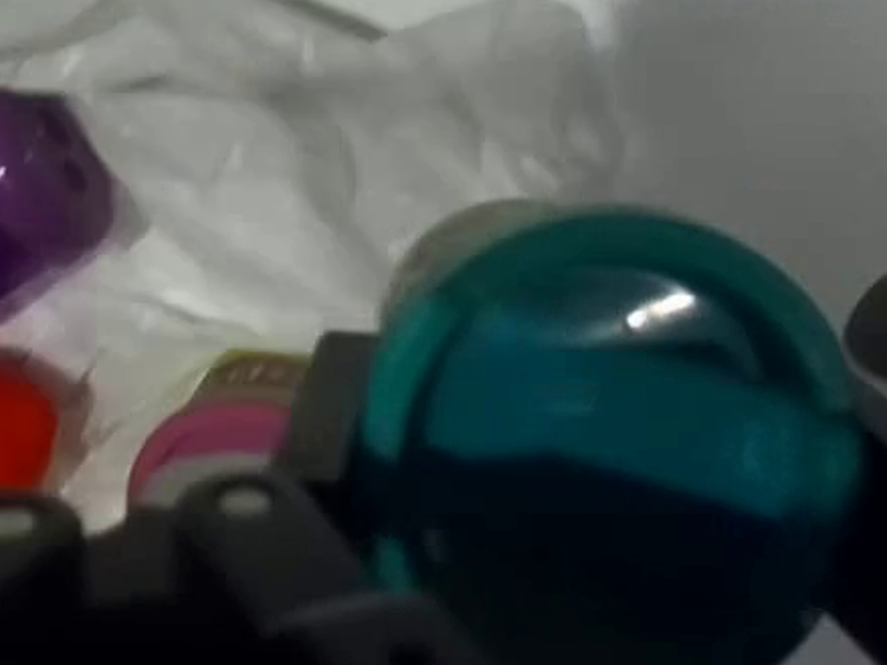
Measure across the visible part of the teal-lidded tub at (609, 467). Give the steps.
True span ≈ 5.2 cm
Opposite edges: (412, 285), (815, 622)
Span in pixels = √((815 - 412)² + (622 - 285)²) = 525 px
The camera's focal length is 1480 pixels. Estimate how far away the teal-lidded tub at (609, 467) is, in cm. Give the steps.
Distance = focal length · true span / span in pixels = 1480 · 5.2 / 525 = 14.7 cm
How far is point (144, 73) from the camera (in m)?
0.300
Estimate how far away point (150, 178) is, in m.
0.342
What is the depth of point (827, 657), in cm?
37.3
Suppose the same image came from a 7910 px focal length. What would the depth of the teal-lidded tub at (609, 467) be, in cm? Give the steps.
Distance = focal length · true span / span in pixels = 7910 · 5.2 / 525 = 78.3 cm
